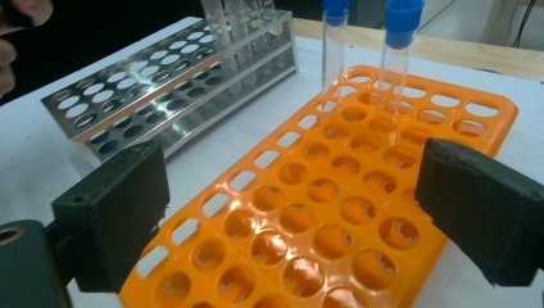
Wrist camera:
depth at the point at (391, 282) (inches) = 4.6
excess range of the point at (404, 161) relative to the point at (122, 170) (inches) = 3.7
closer: the point at (367, 63) or the point at (353, 194) = point at (353, 194)
the point at (122, 170) ↔ the point at (367, 63) distance (inches) = 12.9
